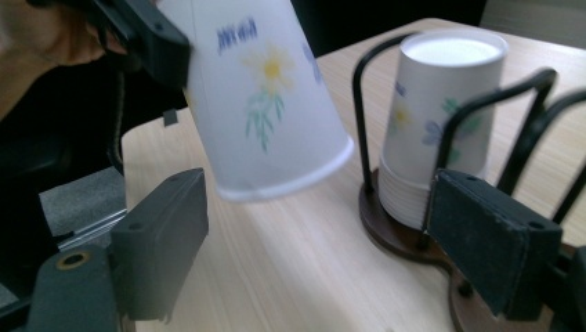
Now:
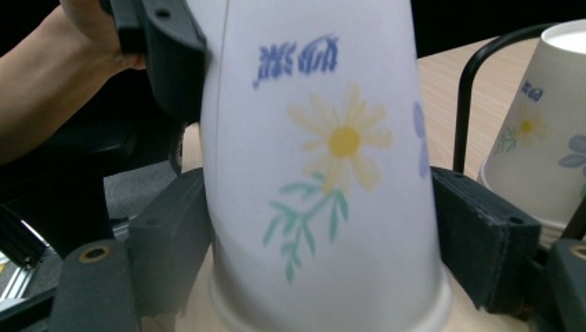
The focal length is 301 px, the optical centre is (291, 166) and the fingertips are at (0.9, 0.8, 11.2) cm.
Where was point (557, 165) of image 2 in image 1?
[421, 144]
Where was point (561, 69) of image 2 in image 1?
[414, 74]
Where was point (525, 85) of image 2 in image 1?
[397, 85]
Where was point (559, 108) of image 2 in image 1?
[416, 102]
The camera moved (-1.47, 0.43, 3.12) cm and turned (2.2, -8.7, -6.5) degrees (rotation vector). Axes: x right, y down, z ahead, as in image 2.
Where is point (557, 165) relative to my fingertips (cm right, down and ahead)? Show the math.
Match in image 1: (421, 144)
Lens distortion: small
Corrected for the turn = (421, 144) rotated by (-2.2, 8.7, 6.5) degrees = (480, 173)
Shift in x = 480 − 557 = -77 px
Pixels from centre = 480 − 291 = 189 px
Depth = (focal length × move right − pixels from centre × move ahead) ÷ shift = (301 × (-1.47) − 189 × 3.12) ÷ (-77) = (-442.47 − 589.68) ÷ (-77) = -1032.15 ÷ (-77) = 13.4 cm
Right of the camera ≈ 12.0 cm
Down from the camera ≈ -0.1 cm
From the fingertips = (right, down, depth) − fingertips = (12.0, -0.1, 13.4) − (0.9, 0.8, 11.2) = (11.1, -0.9, 2.2) cm
Would the fingertips close on that exact spot? no
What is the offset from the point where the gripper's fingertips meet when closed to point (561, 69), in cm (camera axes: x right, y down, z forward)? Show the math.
Match in image 1: (414, 74)
Lens distortion: small
Corrected for the turn = (414, 74) rotated by (-2.2, 8.7, 6.5) degrees = (480, 98)
Shift in x = 480 − 561 = -81 px
Pixels from centre = 480 − 291 = 189 px
Depth = (focal length × move right − pixels from centre × move ahead) ÷ shift = (301 × (-1.47) − 189 × 3.12) ÷ (-81) = (-442.47 − 589.68) ÷ (-81) = -1032.15 ÷ (-81) = 12.7 cm
Right of the camera = (x − centre x) × depth ÷ focal length = (561 − 291) × 12.7 ÷ 301 = 11.4 cm
Down from the camera = (y − centre y) × depth ÷ focal length = (69 − 166) × 12.7 ÷ 301 = -4.1 cm
From the fingertips = (right, down, depth) − fingertips = (11.4, -4.1, 12.7) − (0.9, 0.8, 11.2) = (10.5, -4.9, 1.5) cm
Would the fingertips close on that exact spot? no
